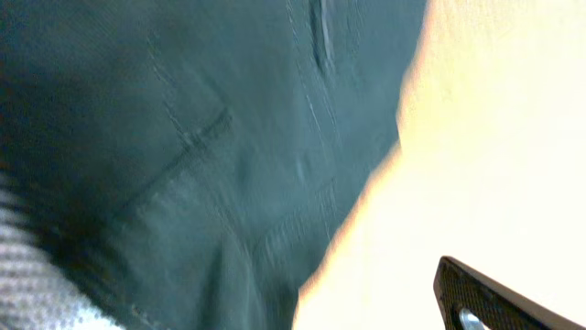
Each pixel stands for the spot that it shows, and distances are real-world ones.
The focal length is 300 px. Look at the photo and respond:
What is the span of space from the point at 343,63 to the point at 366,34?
0.100 feet

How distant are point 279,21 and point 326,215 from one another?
16.0cm

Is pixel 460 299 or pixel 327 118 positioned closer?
pixel 460 299

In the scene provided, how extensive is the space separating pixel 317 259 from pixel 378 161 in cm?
10.6

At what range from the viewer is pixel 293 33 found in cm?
17.4

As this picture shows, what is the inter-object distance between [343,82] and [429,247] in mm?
180

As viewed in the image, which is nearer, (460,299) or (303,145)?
(460,299)

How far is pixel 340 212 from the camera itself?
0.28 m

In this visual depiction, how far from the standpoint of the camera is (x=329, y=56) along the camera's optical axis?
0.21 m

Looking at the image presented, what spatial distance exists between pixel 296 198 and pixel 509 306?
160 millimetres

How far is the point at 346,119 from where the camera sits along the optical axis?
0.805 ft

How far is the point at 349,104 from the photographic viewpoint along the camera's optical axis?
243mm

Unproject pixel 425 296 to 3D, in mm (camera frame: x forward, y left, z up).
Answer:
(307, -137, -136)

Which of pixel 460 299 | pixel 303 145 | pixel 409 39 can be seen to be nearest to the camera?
pixel 460 299

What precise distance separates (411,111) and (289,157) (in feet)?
0.42

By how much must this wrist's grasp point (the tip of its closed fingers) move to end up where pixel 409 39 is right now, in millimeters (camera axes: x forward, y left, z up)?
(141, -94, 134)

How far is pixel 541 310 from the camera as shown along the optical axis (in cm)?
6.3

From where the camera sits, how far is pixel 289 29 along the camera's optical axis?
0.17 metres

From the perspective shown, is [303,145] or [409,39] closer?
[303,145]

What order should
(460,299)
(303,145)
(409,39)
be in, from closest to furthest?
(460,299) → (303,145) → (409,39)

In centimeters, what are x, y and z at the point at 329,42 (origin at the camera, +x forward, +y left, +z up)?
(20.9, -2.5, 8.7)

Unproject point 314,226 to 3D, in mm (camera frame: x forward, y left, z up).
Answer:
(246, -17, -50)

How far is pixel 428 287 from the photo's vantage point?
30.2 centimetres

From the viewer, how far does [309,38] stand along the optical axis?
0.19 m

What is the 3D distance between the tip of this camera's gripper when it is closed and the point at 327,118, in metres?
0.15
